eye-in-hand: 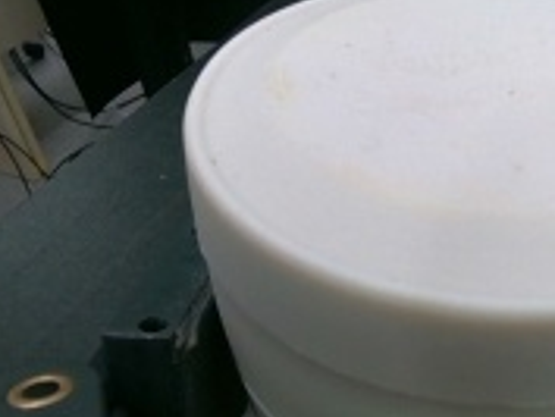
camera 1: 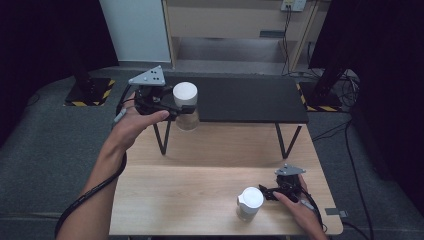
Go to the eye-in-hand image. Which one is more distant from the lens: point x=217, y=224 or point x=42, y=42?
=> point x=42, y=42
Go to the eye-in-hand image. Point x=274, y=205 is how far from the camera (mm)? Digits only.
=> 63
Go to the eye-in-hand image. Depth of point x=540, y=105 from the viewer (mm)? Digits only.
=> 70
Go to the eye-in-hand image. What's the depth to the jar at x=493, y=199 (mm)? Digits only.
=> 61
